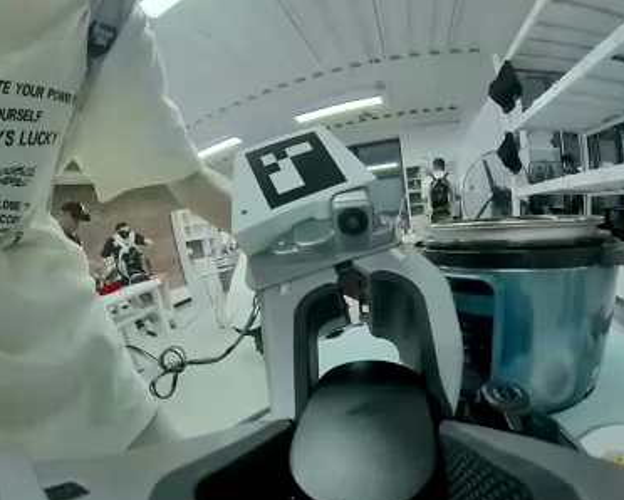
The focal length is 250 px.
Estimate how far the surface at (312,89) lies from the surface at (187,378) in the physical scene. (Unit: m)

3.8

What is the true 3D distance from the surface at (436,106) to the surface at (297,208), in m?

5.1

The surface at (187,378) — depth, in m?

1.9

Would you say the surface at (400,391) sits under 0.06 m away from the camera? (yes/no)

no

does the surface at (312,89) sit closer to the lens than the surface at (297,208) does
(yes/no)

no

